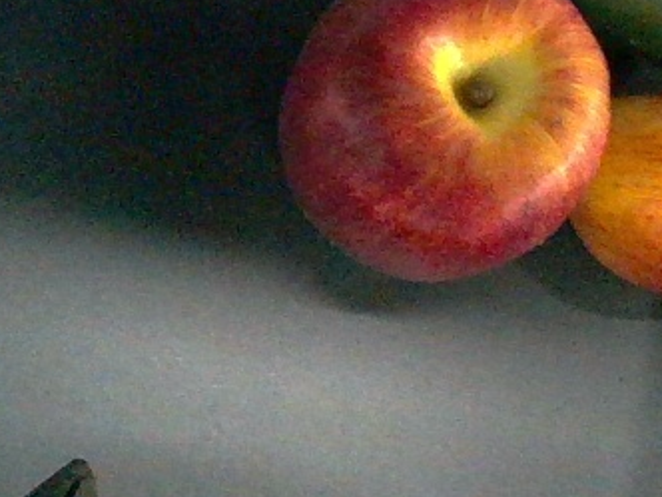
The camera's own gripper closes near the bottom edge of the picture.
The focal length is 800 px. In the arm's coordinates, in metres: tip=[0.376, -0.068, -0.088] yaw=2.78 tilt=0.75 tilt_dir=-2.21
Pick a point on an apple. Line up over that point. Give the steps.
Apple: at (443, 126)
Going straight down, the gripper lands at: (265, 480)
Error right in the picture ≈ 0.024 m
Error up in the picture ≈ 0.076 m
Picture right, in the arm's axes = (cos(yaw), sin(yaw)) = (cos(2.78), sin(2.78)) = (-0.935, 0.354)
Picture up, in the arm's axes = (-sin(yaw), cos(yaw)) = (-0.354, -0.935)
Move = error right * picture right + error up * picture up = 0.024 * (-0.935, 0.354) + 0.076 * (-0.354, -0.935) = (-0.049, -0.063) m
Target = tip + move = (0.376, -0.068) + (-0.049, -0.063) = (0.327, -0.131) m
Length of the move = sqrt((-0.049)^2 + (-0.063)^2) = 0.080 m
Lined up before moving (within 0.02 m)? 0.080 >= 0.02, so no
